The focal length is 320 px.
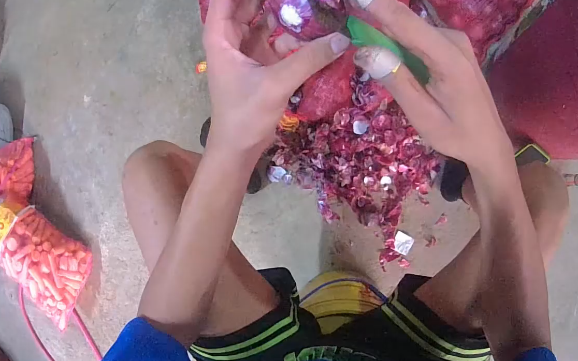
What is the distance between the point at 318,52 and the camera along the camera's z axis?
206 millimetres

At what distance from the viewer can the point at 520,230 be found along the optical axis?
230 millimetres

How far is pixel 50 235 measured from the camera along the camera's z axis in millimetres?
843

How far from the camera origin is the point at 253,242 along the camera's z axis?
85.8cm

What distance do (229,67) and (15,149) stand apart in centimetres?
114.7

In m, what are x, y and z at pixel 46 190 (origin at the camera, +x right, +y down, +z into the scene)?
(-0.926, 0.046, 0.970)

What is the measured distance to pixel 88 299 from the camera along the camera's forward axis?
0.92m

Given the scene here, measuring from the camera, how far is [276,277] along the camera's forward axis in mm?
510

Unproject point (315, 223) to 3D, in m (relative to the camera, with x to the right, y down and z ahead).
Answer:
(0.069, 0.111, 0.830)

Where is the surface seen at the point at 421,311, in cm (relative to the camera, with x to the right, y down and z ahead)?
(18.6, 18.2, 39.2)

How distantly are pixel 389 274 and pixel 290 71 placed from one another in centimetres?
72.3

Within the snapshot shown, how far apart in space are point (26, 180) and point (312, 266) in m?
1.02

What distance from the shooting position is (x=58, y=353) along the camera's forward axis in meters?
0.97

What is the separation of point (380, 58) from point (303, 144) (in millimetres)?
629

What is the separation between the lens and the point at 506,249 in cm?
24.0

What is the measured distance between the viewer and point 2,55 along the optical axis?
1.01 m
